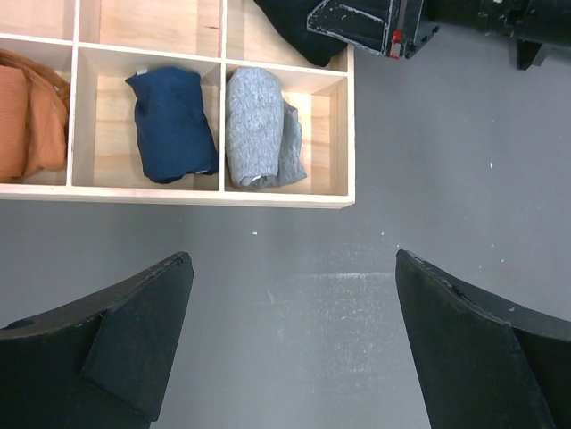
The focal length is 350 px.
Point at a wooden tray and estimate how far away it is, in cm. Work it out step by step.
Pixel: (62, 30)
Edge pixels: (70, 104), (353, 104)
Apparent size = 353 - 70 = 283 px
Real size ~ 22.5 cm
Depth = focal length * real size / apparent size = 350 * 22.5 / 283 = 27.8 cm
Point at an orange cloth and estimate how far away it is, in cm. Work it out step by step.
Pixel: (42, 145)
Edge pixels: (34, 63), (34, 172)
Apparent size = 172 - 63 = 109 px
Real size ~ 8.9 cm
Depth = focal length * real size / apparent size = 350 * 8.9 / 109 = 28.6 cm
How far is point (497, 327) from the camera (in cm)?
7.4
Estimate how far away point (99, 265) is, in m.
0.297
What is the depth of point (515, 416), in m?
0.071
